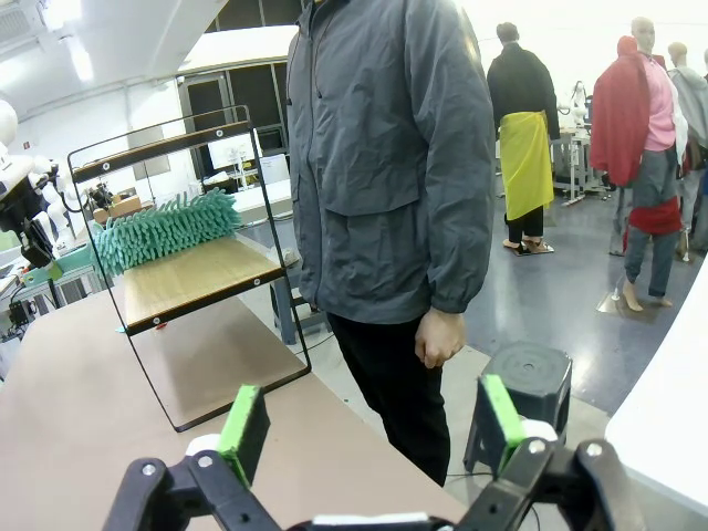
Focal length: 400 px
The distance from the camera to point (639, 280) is 2.16 metres.
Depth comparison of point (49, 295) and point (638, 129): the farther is point (49, 295).
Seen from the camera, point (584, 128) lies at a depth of 3.80 metres.
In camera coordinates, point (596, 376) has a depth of 1.51 metres.
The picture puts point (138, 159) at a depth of 0.36 metres.
